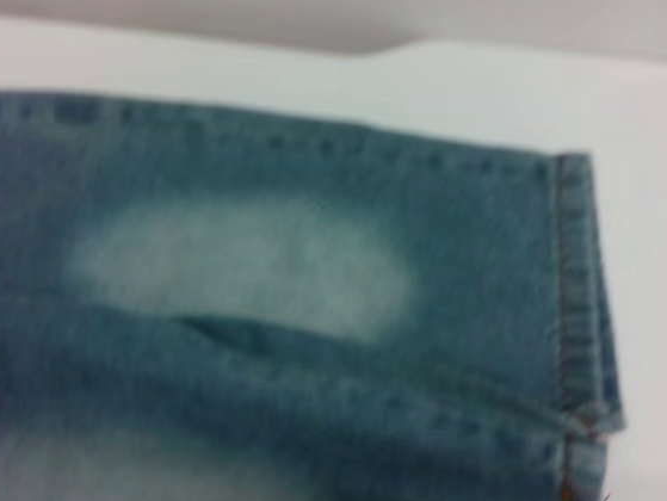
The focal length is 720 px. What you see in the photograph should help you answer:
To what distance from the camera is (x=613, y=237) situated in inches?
13.68

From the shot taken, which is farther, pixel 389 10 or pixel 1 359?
pixel 389 10

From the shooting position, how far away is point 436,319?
0.321 metres

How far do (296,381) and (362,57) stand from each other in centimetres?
23.2

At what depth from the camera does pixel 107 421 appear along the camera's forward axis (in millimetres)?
292

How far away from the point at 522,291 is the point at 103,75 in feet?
0.941

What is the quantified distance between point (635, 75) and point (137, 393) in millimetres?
319

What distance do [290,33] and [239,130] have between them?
117 mm

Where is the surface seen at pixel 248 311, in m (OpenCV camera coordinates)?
(-0.038, 0.028, 0.326)

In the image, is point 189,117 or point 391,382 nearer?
point 391,382

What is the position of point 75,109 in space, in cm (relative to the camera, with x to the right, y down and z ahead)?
(-14.5, -7.9, 41.2)

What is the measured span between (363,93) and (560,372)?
0.662 ft

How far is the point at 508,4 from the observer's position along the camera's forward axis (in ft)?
1.386

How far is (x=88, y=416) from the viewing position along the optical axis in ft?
0.963

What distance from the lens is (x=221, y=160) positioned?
0.385 meters

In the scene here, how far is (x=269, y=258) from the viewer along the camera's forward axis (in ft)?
1.134

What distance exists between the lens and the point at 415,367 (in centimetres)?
30.0

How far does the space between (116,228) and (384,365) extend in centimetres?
15.2

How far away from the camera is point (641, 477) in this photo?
0.919 feet

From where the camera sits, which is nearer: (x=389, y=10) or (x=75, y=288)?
(x=75, y=288)

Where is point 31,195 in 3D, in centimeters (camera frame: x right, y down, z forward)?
(-15.3, -2.8, 37.2)
